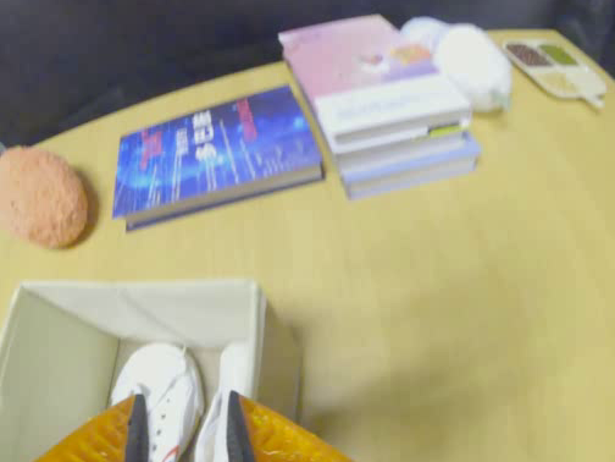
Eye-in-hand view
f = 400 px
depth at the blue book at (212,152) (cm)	47.9
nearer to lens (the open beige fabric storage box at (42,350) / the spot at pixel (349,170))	open beige fabric storage box at (42,350)
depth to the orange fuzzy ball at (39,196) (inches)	16.8
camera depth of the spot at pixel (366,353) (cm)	35.6
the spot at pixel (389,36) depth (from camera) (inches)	19.1
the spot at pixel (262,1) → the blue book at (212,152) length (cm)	36.6
